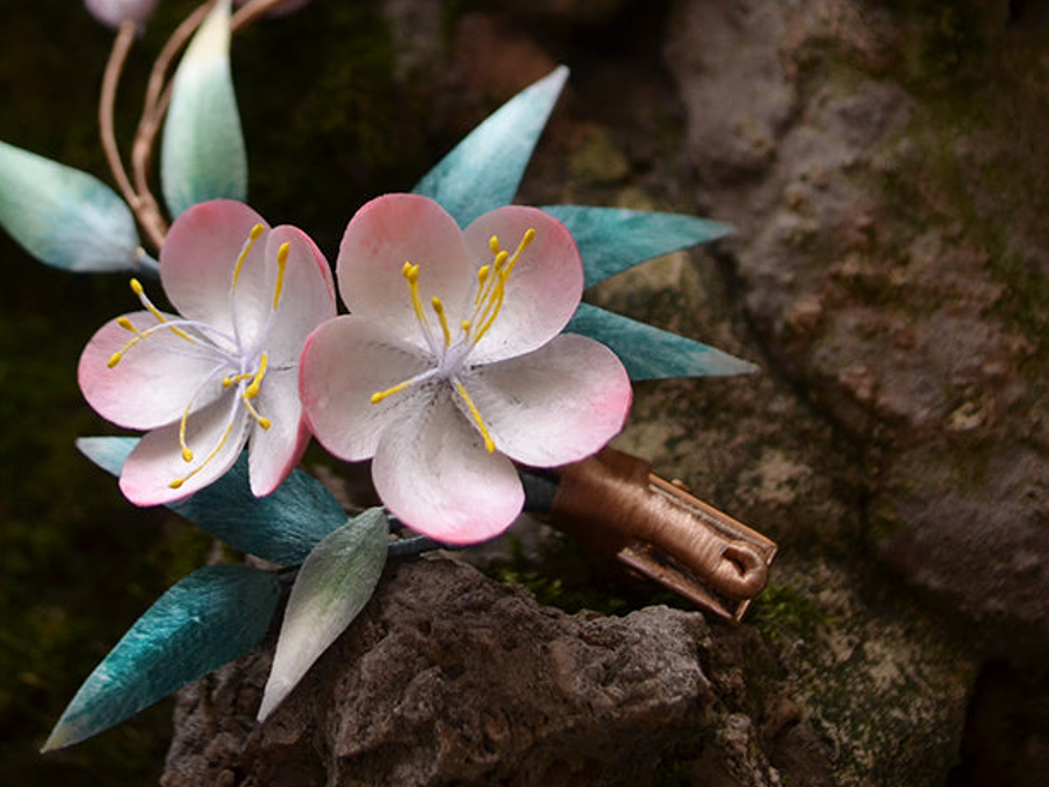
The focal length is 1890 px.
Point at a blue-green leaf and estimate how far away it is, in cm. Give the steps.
Pixel: (242, 510)
Opposite edges: (77, 448), (328, 534)
Size in the image = sqrt((328 - 77)**2 + (534 - 448)**2) = 265 px
Actual size ~ 2.8 cm
Depth = focal length * actual size / size in the image = 1890 * 2.8 / 265 = 20.0 cm
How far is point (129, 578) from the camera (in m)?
0.239
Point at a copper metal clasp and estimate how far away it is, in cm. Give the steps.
Pixel: (662, 532)
Opposite edges: (559, 475), (763, 587)
Size in the image = sqrt((763 - 559)**2 + (587 - 475)**2) = 233 px
Actual size ~ 2.4 cm
Depth = focal length * actual size / size in the image = 1890 * 2.4 / 233 = 19.5 cm
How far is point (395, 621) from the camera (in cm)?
19.0
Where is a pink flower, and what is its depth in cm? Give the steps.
Pixel: (458, 362)
Opposite edges: (431, 201), (485, 537)
Size in the image = sqrt((485 - 431)**2 + (537 - 201)**2) = 340 px
Actual size ~ 3.4 cm
Depth = focal length * actual size / size in the image = 1890 * 3.4 / 340 = 18.9 cm
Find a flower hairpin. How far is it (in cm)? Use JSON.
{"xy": [357, 374], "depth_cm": 19.0}
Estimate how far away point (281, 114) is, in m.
0.253
